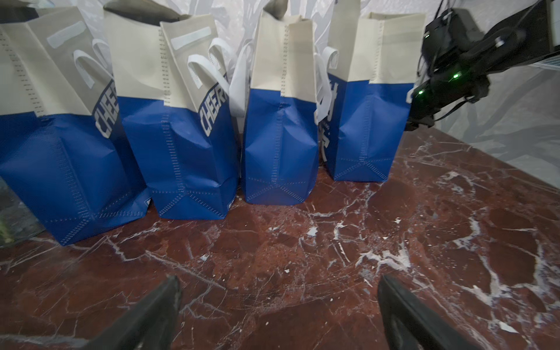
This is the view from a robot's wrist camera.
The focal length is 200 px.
The gripper's remaining advance to be level with the white handle at pixel x=78, y=54 is 0.201 m.
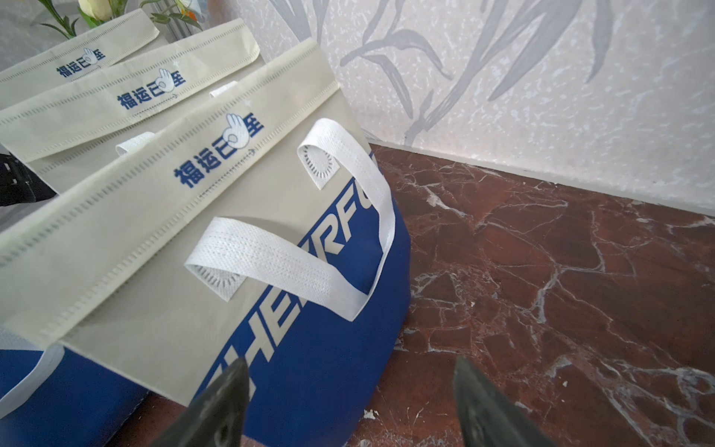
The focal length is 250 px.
The gripper's remaining advance to be level with the takeout bag at pixel x=127, y=36 is 0.315 m.
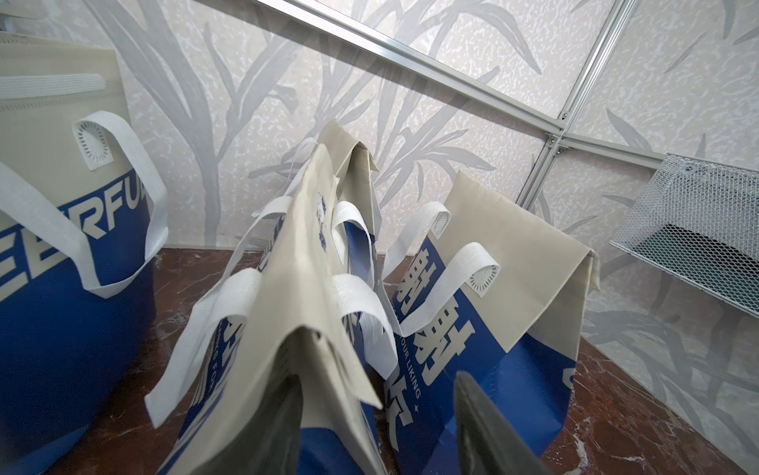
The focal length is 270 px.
The gripper's remaining advance to be level with the bag at pixel x=83, y=238 is 0.084 m.
